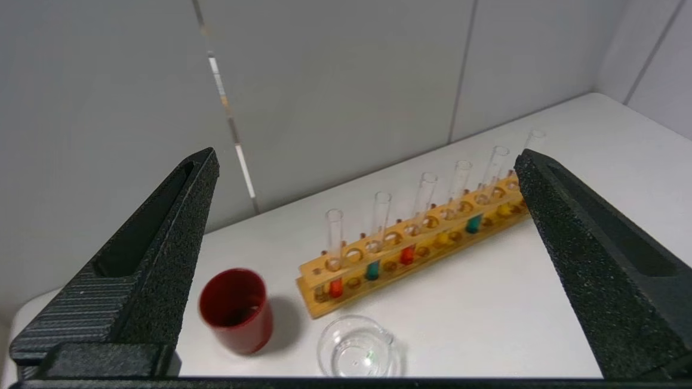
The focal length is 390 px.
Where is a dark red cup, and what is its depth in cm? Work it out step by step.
Pixel: (234, 307)
Edge pixels: (225, 271), (246, 353)
Apparent size = √((246 − 225)² + (353 − 271)²) = 85 px
Actual size ≈ 10.7 cm
Depth = focal length × actual size ÷ apparent size = 390 × 10.7 ÷ 85 = 49.1 cm
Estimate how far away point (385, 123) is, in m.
0.67
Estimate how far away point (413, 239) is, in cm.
51.4
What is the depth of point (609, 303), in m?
0.08
